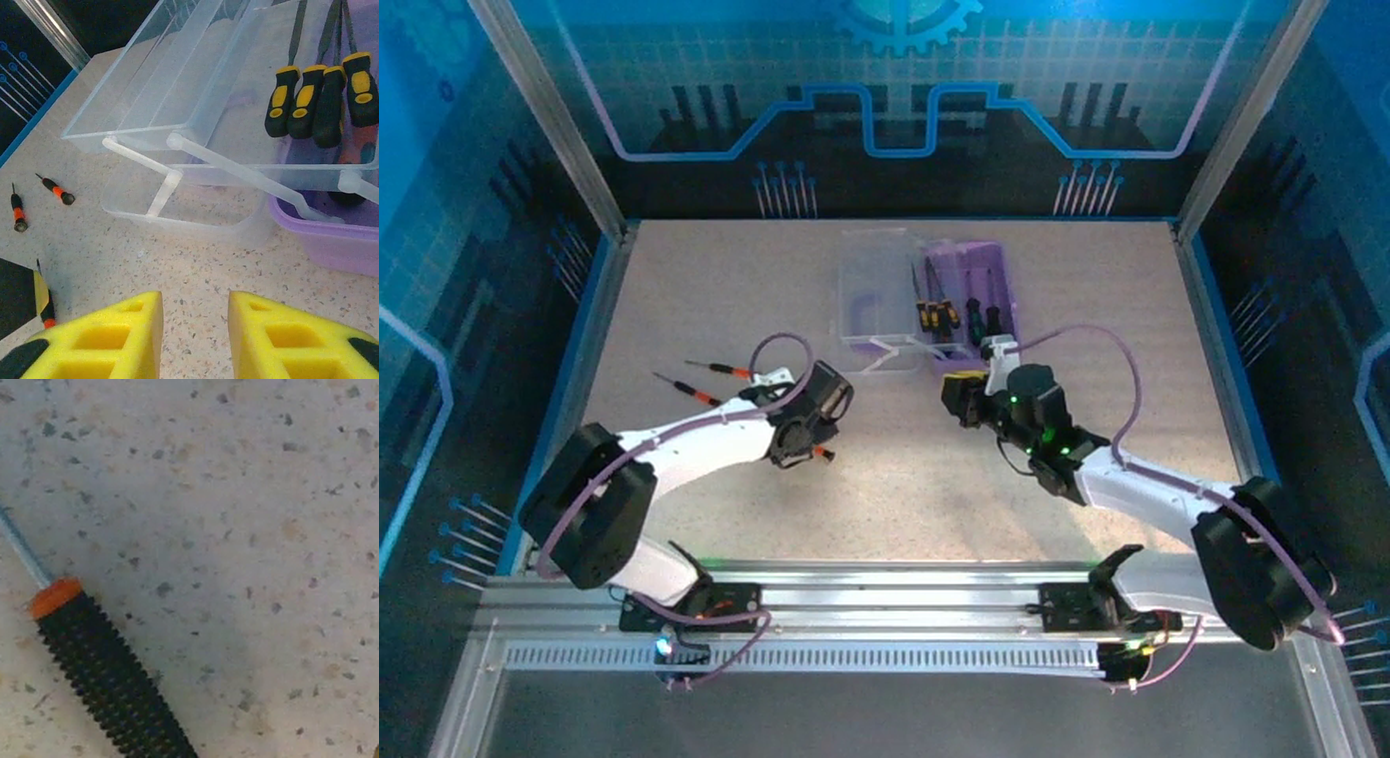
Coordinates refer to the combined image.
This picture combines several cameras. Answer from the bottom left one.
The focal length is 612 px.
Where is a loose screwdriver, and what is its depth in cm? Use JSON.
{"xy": [116, 697], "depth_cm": 11.5}
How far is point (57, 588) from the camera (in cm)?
11.6
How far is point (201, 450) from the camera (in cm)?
12.7
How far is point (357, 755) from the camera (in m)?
0.132
